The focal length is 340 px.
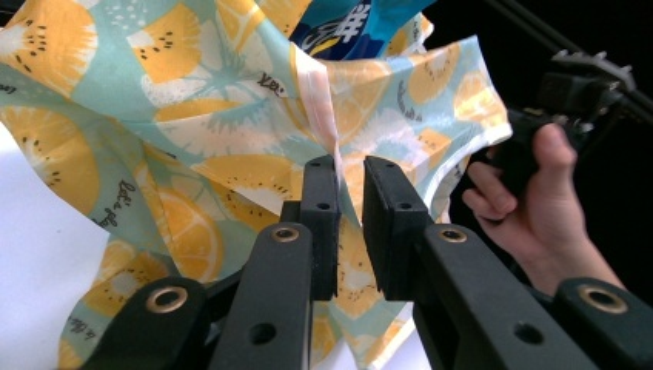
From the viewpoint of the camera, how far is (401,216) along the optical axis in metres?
0.080

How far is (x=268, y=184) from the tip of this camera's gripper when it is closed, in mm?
35

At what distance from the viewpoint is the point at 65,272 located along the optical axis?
21.1 cm

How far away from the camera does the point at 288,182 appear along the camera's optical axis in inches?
5.02

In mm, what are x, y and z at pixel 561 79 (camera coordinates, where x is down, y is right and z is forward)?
(-94, 208, 293)

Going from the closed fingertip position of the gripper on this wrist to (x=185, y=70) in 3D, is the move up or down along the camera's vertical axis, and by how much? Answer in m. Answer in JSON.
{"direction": "up", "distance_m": 0.044}

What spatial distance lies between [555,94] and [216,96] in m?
0.305

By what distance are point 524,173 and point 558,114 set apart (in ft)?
0.192

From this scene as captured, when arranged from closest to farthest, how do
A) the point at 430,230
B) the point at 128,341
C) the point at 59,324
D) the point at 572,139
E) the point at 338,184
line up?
1. the point at 128,341
2. the point at 430,230
3. the point at 338,184
4. the point at 59,324
5. the point at 572,139

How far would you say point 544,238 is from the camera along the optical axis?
30.0cm

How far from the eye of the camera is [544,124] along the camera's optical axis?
0.271 metres

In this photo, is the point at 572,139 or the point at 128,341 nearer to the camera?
the point at 128,341

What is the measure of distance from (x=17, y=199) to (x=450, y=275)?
0.931ft

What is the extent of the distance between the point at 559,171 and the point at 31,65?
329mm

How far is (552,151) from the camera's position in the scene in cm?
26.8

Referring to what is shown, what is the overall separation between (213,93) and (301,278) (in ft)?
0.286

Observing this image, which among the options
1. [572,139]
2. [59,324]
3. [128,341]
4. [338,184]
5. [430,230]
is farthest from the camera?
[572,139]

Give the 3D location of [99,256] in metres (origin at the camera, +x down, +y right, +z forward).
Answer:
(0.049, -0.157, 0.229)

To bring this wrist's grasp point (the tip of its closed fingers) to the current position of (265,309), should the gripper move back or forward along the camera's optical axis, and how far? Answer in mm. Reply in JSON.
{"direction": "back", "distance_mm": 58}

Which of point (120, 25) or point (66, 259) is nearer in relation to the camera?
point (120, 25)

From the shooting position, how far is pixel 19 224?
215 mm

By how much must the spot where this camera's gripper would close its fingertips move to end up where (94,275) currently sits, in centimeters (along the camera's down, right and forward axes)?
(5.8, -16.3, 10.8)

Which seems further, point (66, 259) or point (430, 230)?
point (66, 259)

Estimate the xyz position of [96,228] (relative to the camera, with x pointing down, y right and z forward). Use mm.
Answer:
(32, -167, 241)

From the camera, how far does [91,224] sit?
0.241m

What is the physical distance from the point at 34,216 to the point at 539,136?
377 millimetres

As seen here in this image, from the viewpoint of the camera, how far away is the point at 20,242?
209 millimetres
